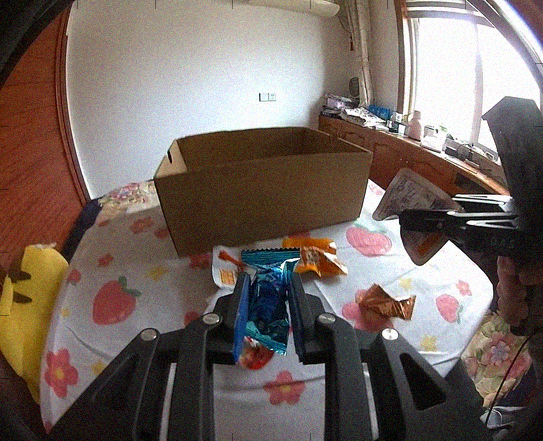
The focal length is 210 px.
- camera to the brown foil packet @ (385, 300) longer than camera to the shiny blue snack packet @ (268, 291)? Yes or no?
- yes
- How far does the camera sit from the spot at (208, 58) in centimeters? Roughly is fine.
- about 132 centimetres
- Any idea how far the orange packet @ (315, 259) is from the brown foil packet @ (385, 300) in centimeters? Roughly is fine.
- about 10 centimetres
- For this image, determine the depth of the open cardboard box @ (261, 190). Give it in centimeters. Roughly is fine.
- about 25 centimetres
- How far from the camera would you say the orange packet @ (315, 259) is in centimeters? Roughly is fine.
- about 25 centimetres
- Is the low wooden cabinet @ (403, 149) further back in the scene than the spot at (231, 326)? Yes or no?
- yes
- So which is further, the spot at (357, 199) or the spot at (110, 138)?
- the spot at (110, 138)
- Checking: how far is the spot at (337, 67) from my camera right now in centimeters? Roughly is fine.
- about 169 centimetres
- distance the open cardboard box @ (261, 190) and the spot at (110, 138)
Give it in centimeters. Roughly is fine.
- about 197 centimetres
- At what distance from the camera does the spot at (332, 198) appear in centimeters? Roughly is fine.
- about 30 centimetres
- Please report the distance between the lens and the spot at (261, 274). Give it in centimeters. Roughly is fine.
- about 12 centimetres
